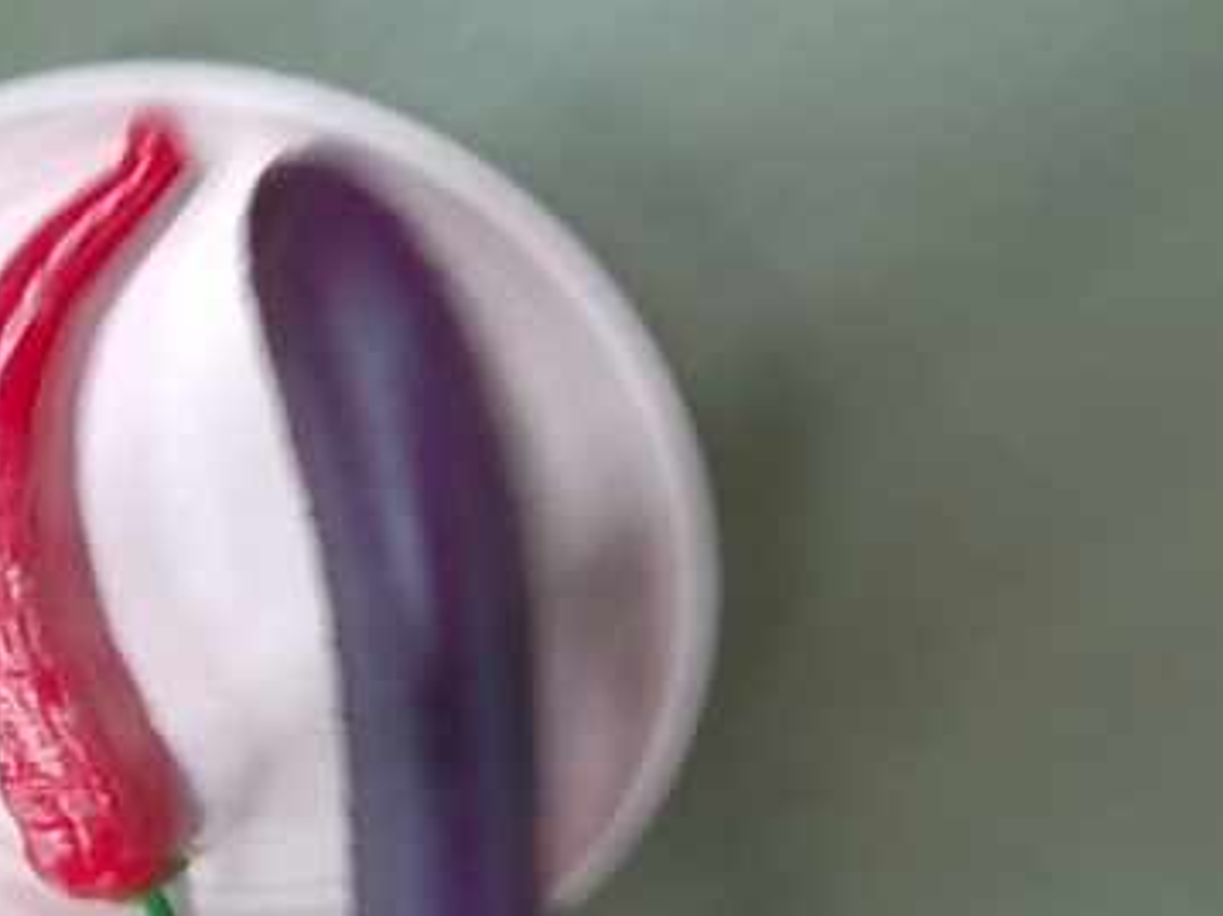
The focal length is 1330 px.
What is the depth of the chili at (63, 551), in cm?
27.0
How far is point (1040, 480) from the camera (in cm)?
28.5
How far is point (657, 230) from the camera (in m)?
0.268
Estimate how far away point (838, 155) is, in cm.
26.5
